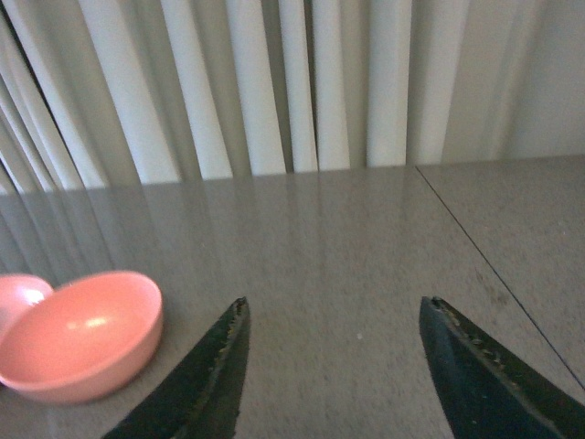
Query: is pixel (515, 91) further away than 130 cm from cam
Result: No
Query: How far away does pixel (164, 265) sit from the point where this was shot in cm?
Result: 48.4 cm
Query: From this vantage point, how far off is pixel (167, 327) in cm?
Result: 38.5 cm
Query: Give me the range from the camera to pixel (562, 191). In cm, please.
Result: 57.5 cm
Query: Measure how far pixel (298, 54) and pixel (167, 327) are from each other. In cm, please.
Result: 47.3 cm
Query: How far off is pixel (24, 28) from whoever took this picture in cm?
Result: 57.7 cm
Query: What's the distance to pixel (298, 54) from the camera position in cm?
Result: 60.5 cm
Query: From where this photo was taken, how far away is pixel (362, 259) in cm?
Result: 46.2 cm
